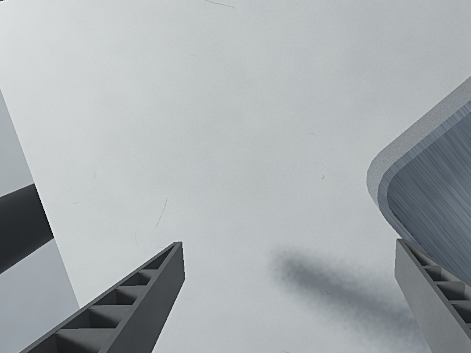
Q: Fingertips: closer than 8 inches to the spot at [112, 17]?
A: yep
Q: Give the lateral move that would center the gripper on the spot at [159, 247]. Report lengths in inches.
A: left by 2.3
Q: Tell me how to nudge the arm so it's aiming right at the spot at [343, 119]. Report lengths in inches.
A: right by 0.9 and up by 1.9
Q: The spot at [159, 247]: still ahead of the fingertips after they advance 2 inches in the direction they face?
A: nope
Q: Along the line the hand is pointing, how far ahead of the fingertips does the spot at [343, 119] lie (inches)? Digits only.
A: 1.1
